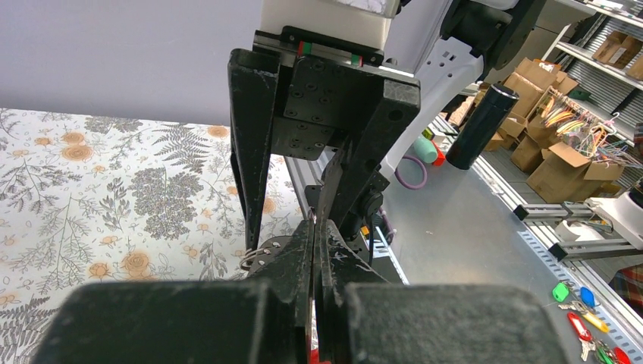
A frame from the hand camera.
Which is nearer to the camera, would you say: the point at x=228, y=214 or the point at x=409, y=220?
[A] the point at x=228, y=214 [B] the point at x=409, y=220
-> A
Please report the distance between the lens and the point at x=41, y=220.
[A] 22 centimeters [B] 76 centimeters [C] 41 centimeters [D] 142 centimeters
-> C
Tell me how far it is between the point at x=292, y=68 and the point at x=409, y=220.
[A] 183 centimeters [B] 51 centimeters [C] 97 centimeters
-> B
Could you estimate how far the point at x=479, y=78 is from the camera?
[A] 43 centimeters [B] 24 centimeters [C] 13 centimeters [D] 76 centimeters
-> A
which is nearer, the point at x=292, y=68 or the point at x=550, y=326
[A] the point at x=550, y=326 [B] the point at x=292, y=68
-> A
